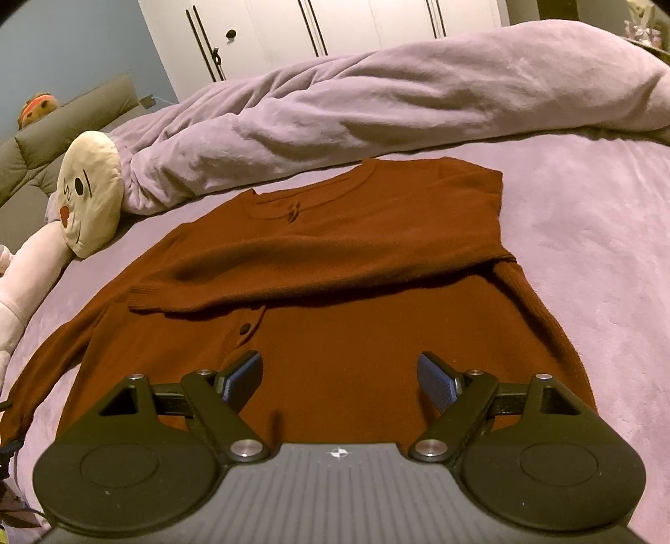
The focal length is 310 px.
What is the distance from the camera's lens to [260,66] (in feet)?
5.949

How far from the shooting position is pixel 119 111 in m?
1.260

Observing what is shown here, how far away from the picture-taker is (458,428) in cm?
6.3

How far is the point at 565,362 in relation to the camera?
145mm

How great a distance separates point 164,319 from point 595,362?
1.262ft

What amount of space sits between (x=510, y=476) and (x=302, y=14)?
2.355 m

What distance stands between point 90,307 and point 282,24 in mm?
2173

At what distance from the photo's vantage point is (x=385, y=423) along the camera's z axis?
6.33 inches

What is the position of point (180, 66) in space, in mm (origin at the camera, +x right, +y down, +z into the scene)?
(-1263, -1712, 1805)

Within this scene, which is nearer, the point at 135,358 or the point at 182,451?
the point at 182,451

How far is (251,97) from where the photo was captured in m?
0.576

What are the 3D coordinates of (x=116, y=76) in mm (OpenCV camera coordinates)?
(-1343, -1239, 1208)

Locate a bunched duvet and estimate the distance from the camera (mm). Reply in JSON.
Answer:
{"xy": [377, 99], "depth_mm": 414}

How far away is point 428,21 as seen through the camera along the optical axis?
1422 millimetres

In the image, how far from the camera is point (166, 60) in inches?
69.10

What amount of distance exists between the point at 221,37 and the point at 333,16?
0.832 meters

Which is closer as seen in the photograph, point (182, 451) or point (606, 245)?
point (182, 451)

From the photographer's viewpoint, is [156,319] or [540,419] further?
[156,319]

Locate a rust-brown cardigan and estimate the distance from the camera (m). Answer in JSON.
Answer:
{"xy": [335, 301], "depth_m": 0.242}

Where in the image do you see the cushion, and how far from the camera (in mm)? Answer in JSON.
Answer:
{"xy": [90, 191], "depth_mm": 483}
